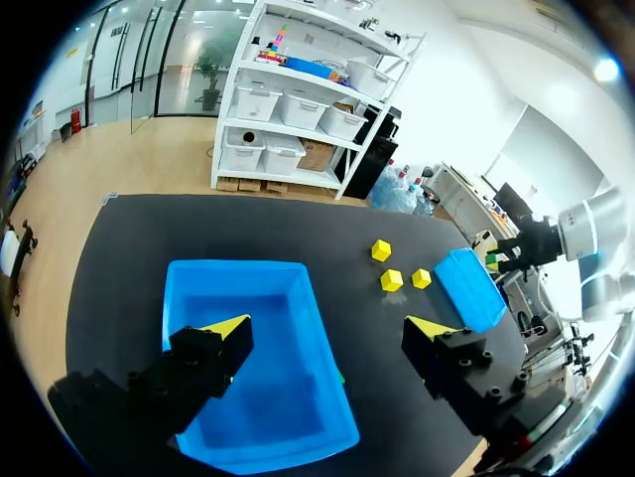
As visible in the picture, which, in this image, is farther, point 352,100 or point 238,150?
point 352,100

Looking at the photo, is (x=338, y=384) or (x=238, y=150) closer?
(x=338, y=384)

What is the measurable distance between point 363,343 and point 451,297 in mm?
300

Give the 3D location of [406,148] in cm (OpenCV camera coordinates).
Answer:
(97.1, -115.7, 225.2)

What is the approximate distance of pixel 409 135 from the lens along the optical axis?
2.115 m

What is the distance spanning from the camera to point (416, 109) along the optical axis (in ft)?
6.116

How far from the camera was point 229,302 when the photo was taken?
0.842ft

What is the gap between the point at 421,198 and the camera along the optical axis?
1899 mm

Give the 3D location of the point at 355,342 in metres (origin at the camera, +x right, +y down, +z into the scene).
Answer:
(0.044, 0.151, 0.292)

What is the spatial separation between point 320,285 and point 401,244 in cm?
27.8

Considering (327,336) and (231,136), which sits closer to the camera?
(327,336)

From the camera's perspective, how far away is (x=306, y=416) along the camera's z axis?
0.193 m

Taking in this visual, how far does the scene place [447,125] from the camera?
82.12 inches

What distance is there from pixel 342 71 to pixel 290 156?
80.7 centimetres

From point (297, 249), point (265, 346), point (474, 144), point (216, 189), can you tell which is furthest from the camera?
point (474, 144)

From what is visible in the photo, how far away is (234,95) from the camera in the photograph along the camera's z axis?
1121 mm

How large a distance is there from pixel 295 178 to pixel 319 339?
5.104ft

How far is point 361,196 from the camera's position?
81.62 inches

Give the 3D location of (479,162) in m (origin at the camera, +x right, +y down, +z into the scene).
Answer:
(2.630, -1.386, 2.700)

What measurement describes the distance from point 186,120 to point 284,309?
296.8 centimetres

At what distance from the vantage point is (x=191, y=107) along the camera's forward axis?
1.967 m

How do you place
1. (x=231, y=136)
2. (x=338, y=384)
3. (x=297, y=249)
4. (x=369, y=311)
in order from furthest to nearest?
(x=231, y=136)
(x=297, y=249)
(x=369, y=311)
(x=338, y=384)

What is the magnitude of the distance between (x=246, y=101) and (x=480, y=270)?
146.1 centimetres
